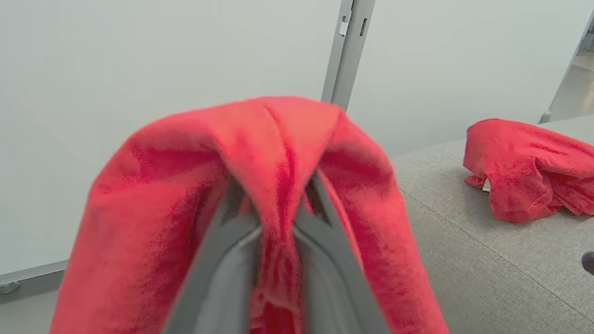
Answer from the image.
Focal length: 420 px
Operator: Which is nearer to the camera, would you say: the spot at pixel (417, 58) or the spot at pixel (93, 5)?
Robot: Between the spot at pixel (417, 58) and the spot at pixel (93, 5), the one that comes first in depth is the spot at pixel (93, 5).
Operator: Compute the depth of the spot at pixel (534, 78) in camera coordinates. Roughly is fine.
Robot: Looking through the camera, the spot at pixel (534, 78) is about 1309 millimeters away.
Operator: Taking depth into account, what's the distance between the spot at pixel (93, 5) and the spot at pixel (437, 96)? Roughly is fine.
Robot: The straight-line distance between the spot at pixel (93, 5) and the spot at pixel (437, 96) is 829 millimeters.
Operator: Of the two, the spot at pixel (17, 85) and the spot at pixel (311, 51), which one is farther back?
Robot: Of the spot at pixel (17, 85) and the spot at pixel (311, 51), the camera is farther from the spot at pixel (311, 51).
